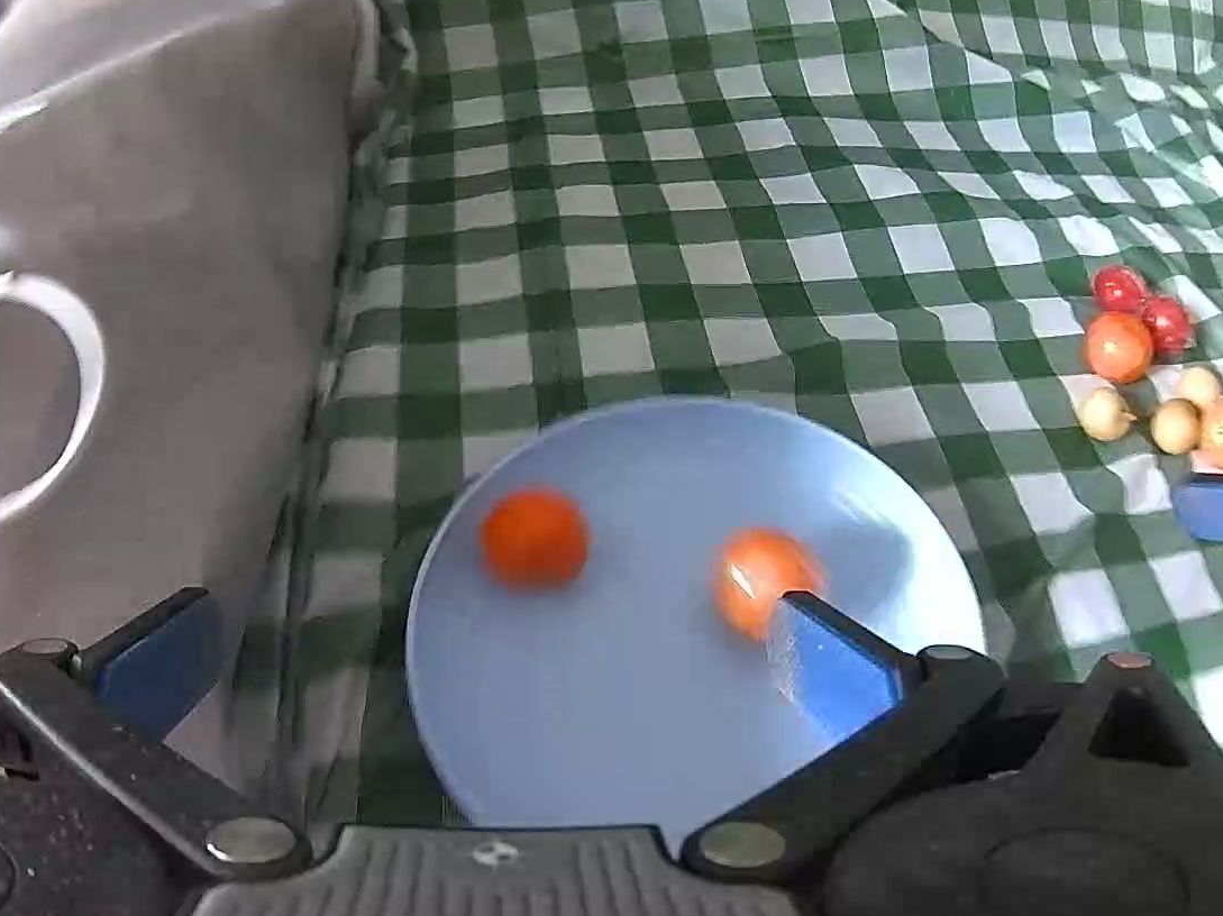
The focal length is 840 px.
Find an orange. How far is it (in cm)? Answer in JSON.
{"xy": [535, 536], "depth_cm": 28.3}
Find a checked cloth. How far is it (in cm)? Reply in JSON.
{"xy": [828, 3], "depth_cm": 49.6}
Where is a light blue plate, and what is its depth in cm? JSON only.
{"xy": [596, 703], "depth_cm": 26.0}
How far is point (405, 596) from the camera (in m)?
0.295
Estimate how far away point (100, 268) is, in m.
0.230
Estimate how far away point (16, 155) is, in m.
0.237
